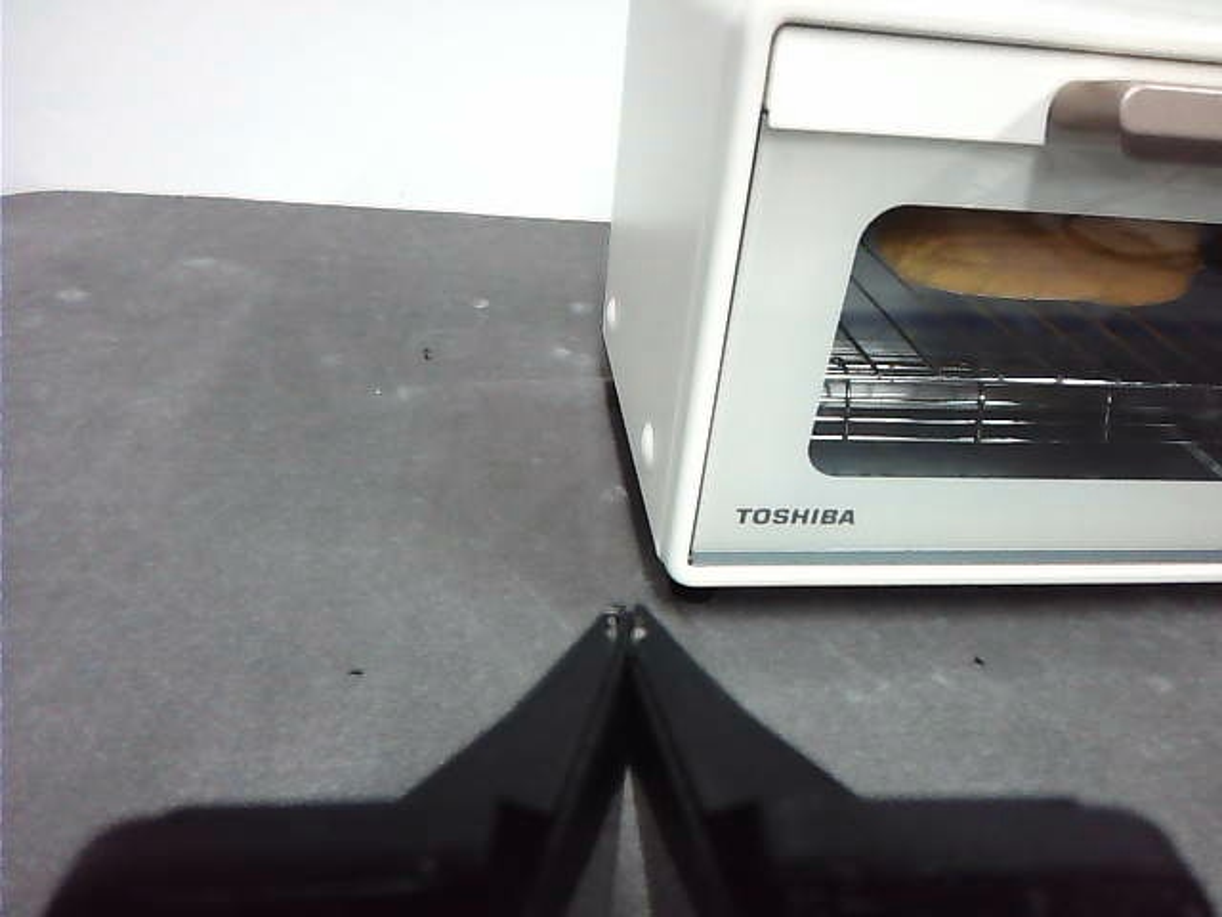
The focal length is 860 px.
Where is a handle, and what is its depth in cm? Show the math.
Position in the image: (1156, 119)
Opposite edges: (1133, 156), (1139, 84)
Span in pixels = sqrt((1139 - 1133)^2 + (156 - 84)^2) = 72 px
True span ≈ 1.7 cm
Depth = focal length * true span / span in pixels = 860 * 1.7 / 72 = 20.3 cm
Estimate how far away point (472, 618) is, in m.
0.31
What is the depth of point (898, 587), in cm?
34.6
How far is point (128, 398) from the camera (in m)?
0.42
